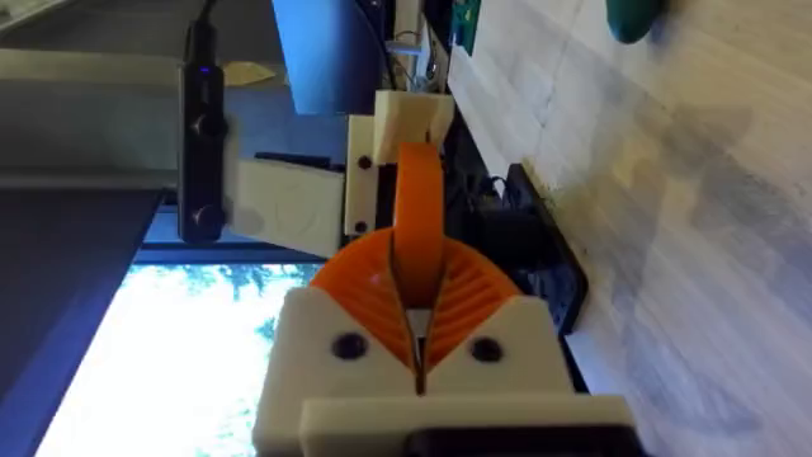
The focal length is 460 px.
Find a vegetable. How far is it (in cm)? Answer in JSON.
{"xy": [631, 19], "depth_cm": 28.7}
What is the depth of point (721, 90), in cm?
24.6
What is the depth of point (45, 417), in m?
2.233
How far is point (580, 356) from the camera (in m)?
0.394
